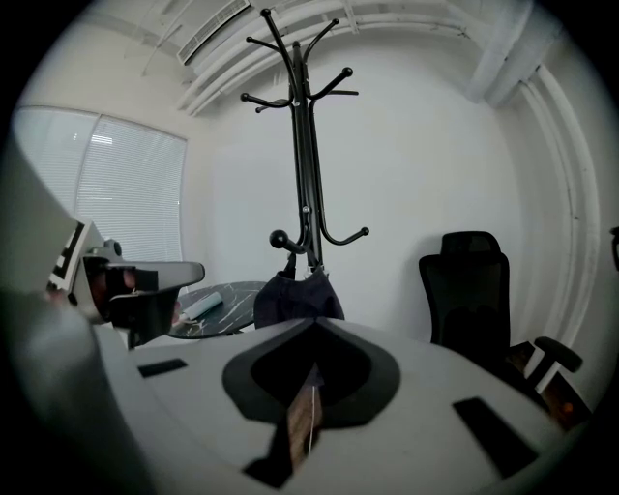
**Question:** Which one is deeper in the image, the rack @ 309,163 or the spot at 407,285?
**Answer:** the spot at 407,285

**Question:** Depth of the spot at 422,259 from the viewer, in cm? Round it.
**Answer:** about 69 centimetres

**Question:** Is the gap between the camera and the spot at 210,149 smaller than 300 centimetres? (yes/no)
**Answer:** yes

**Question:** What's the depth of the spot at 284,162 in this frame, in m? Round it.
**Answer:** about 1.00 metres

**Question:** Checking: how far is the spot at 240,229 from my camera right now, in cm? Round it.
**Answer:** about 112 centimetres

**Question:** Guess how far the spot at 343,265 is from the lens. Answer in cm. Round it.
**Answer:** about 89 centimetres

